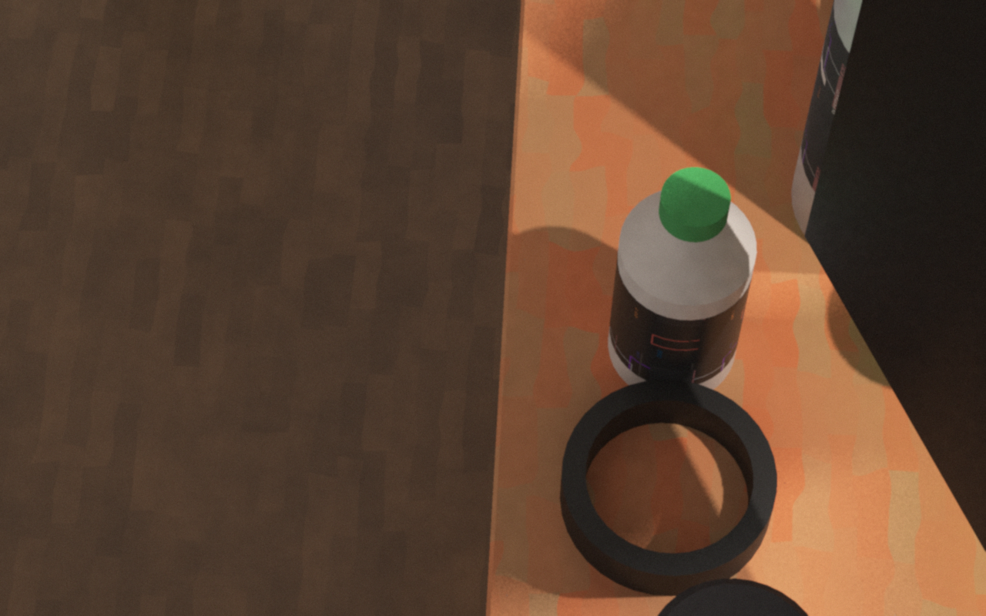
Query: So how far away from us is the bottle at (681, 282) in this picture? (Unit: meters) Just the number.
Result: 1.04
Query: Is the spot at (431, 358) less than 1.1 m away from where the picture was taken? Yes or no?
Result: no
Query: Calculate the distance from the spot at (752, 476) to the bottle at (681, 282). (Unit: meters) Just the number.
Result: 0.10
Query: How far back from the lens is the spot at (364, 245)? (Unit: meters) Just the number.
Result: 2.26
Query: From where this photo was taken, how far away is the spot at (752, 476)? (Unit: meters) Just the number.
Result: 1.09
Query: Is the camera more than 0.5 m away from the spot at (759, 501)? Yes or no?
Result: yes
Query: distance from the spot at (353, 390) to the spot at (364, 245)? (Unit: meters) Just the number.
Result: 0.15
